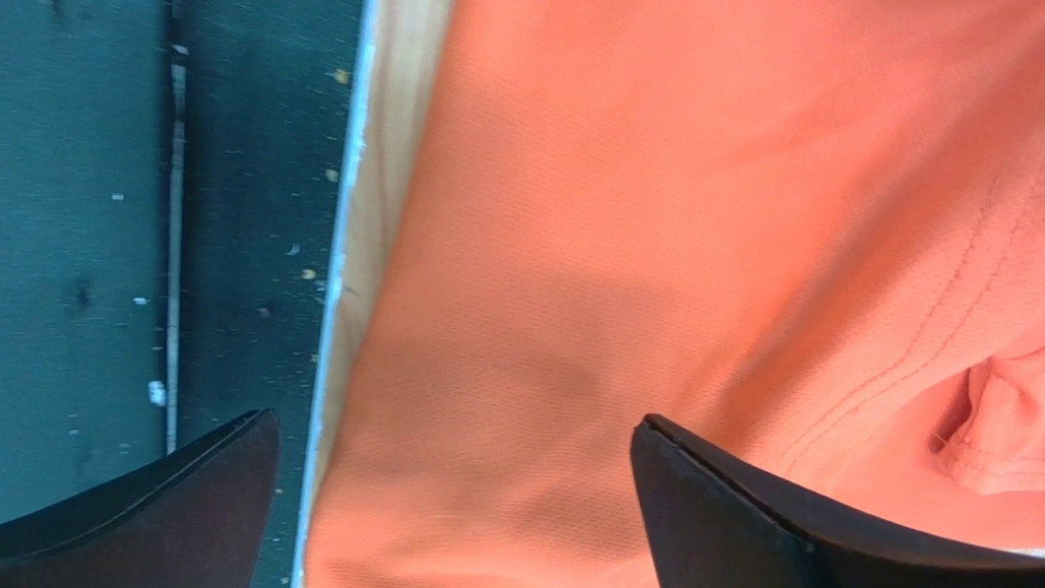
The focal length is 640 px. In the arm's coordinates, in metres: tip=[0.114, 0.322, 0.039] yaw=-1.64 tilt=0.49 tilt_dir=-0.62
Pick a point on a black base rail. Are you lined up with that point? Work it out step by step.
Black base rail: pixel (56, 223)
Where the gripper would land: (428, 374)
Offset right in the image ≈ -0.079 m
Offset up in the image ≈ 0.049 m
Image right, in the arm's axes = (cos(yaw), sin(yaw)) = (cos(-1.64), sin(-1.64)) = (-0.069, -0.998)
Image up, in the arm's axes = (-sin(yaw), cos(yaw)) = (0.998, -0.069)
Move = offset right × image right + offset up × image up = -0.079 × (-0.069, -0.998) + 0.049 × (0.998, -0.069) = (0.054, 0.075) m
Goal = tip + move = (0.114, 0.322) + (0.054, 0.075) = (0.168, 0.397) m
Length of the move = √(0.054² + 0.075²) = 0.092 m
Lined up (within 0.02 m)? 0.092 ≥ 0.02, so no
